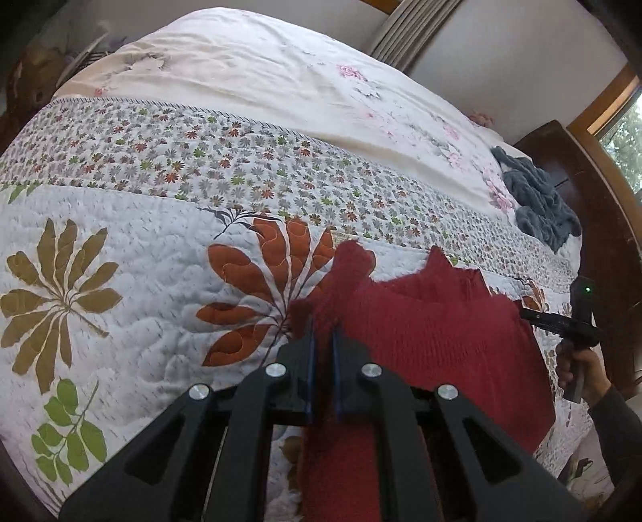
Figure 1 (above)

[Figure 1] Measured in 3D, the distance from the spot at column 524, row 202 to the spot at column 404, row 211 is 76.8 cm.
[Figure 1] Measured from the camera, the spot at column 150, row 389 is 11.7 cm away.
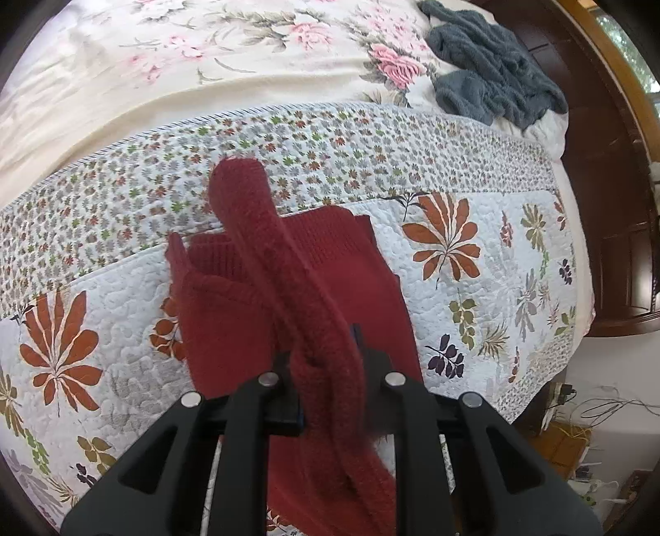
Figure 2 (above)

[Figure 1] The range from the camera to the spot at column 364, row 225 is 29.5 cm.
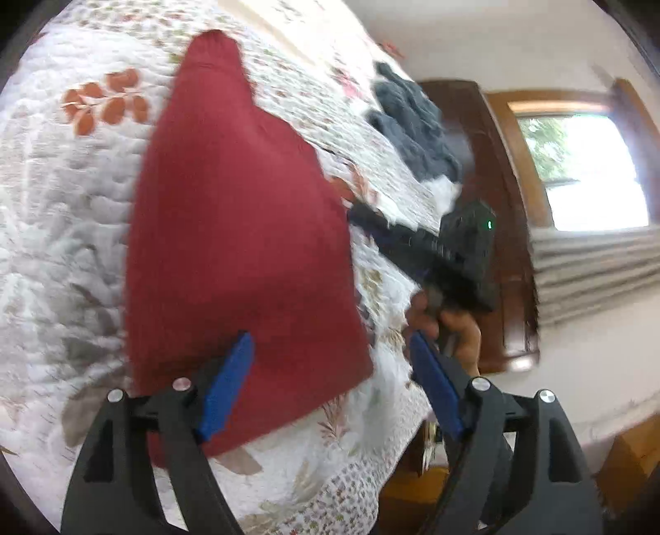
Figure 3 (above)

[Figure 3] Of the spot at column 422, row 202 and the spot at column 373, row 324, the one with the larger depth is the spot at column 422, row 202.
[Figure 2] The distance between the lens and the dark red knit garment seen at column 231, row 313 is 15.8 cm.
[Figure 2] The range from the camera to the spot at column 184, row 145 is 24.7 cm.
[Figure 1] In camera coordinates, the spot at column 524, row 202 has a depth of 69.8 cm.
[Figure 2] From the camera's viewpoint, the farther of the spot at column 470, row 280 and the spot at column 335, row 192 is the spot at column 470, row 280.
